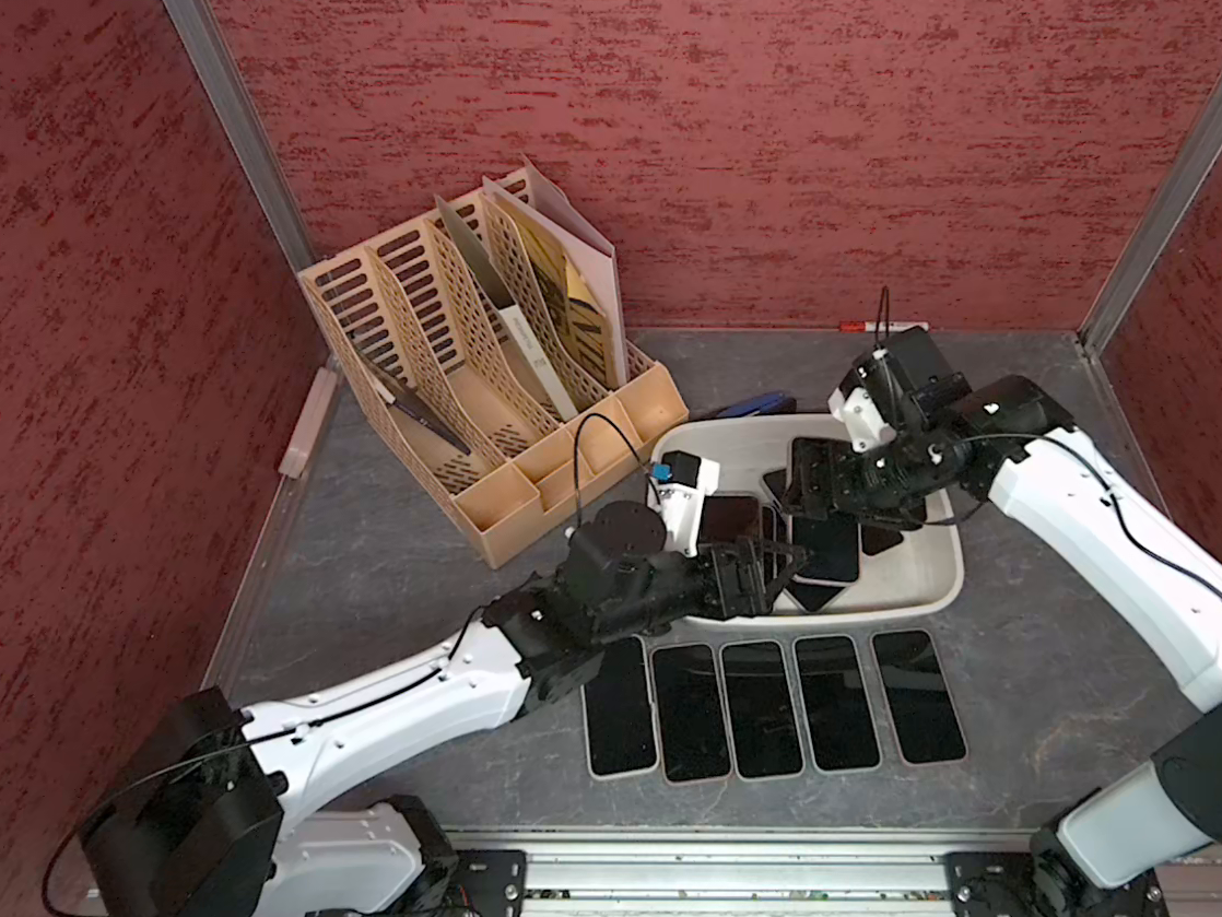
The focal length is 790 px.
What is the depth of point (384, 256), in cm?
96.8
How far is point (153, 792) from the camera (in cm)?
43.2
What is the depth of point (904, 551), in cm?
98.8
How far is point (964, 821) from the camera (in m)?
0.80
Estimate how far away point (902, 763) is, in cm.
83.2
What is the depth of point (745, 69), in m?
0.94
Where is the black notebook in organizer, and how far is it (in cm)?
(408, 398), 112.5 cm
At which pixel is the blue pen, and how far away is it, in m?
(774, 400), 1.126 m
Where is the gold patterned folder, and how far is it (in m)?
(584, 294), 0.928 m
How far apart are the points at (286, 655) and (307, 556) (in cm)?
12.8
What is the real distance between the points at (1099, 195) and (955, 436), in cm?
72.3
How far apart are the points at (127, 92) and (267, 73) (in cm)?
18.7
